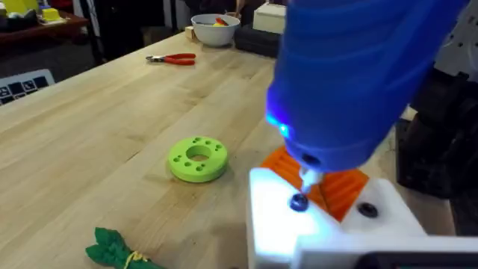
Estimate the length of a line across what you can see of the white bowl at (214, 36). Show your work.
Actual size ≈ 12.2 cm
Edge pixels: (194, 30), (234, 30)
Size in pixels = 234 - 194 = 40 px
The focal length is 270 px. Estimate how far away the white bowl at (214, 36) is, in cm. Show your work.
Distance = focal length * actual size / size in pixels = 270 * 12.2 / 40 = 82.3 cm
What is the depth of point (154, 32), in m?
2.30
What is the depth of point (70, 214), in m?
0.34
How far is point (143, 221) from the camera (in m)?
0.33
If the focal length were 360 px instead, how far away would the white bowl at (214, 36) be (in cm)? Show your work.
Distance = focal length * actual size / size in pixels = 360 * 12.2 / 40 = 109.8 cm
